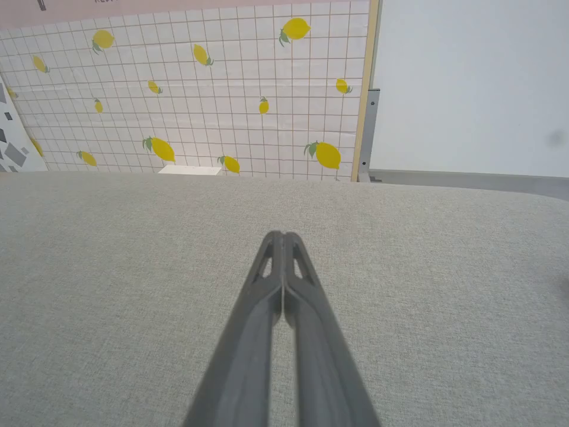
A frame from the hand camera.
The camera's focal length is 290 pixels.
**Question:** Estimate the true distance between the point at <440, 352> and the point at <517, 168>.
(A) 73.3 inches
(B) 121.1 inches
(C) 44.4 inches
(D) 26.8 inches
**Answer:** (C)

**Question:** Is the gap between the camera and the point at <565, 209> smaller than 27 inches?
(A) Yes
(B) No
**Answer:** (A)

**Question:** Please verify whether the lens is less than 6 inches from the point at <123, 291>.
(A) Yes
(B) No
**Answer:** (B)

